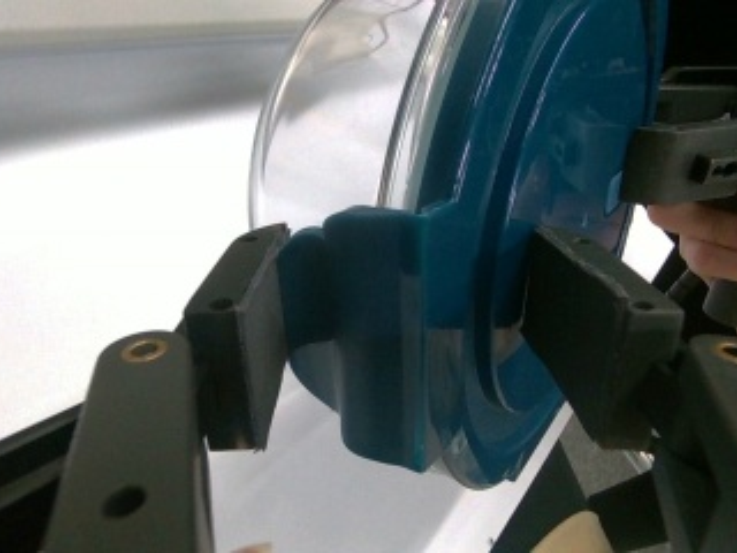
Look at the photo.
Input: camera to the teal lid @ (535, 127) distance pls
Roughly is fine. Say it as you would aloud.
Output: ten centimetres
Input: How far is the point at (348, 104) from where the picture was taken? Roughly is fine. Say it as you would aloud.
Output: twelve centimetres
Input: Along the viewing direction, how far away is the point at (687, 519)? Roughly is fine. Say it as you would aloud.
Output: seven centimetres
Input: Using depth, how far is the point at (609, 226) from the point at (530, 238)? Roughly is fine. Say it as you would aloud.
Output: seven centimetres
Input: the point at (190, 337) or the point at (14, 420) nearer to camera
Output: the point at (190, 337)
